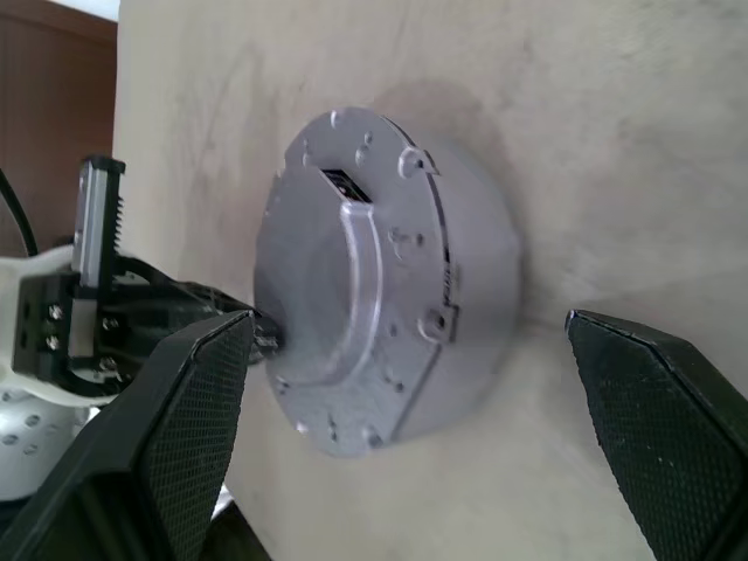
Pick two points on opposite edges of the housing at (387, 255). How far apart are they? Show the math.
True size ≈ 7.8 cm
Opposite edges: (387, 118), (387, 444)
Size in pixels = 444 - 118 = 326 px
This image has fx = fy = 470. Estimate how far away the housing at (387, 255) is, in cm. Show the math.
Depth = focal length · true size / size in pixels = 470 · 7.8 / 326 = 11.2 cm
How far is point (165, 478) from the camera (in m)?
0.059
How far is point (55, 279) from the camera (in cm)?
15.2
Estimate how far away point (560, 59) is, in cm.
10.7
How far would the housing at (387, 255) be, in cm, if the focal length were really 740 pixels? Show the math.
Depth = focal length · true size / size in pixels = 740 · 7.8 / 326 = 17.7 cm
